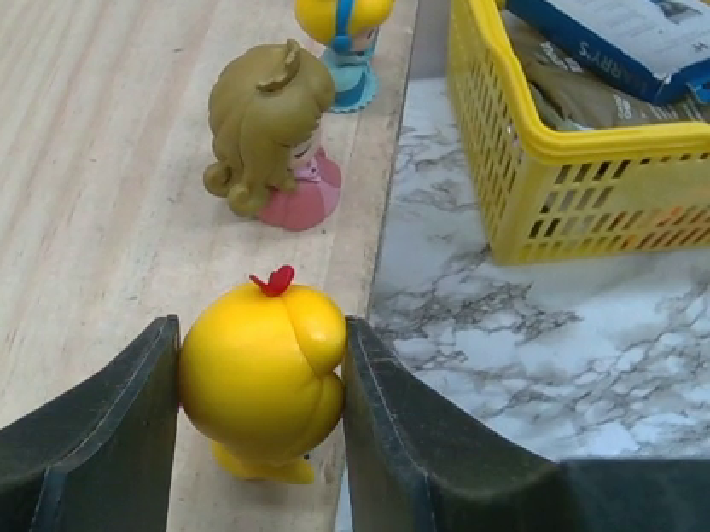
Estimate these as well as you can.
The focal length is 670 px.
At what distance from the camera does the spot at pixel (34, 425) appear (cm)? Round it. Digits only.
8

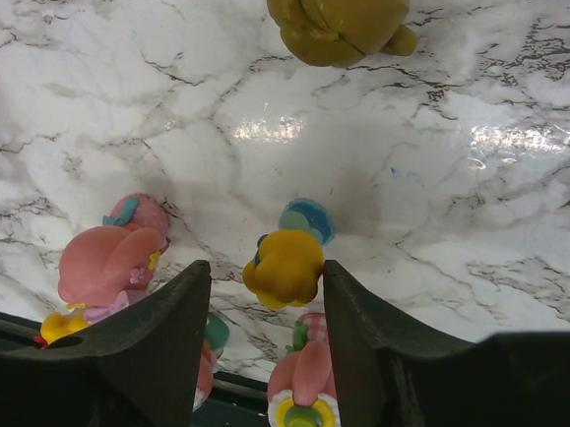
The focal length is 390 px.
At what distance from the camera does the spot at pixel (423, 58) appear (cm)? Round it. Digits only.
14

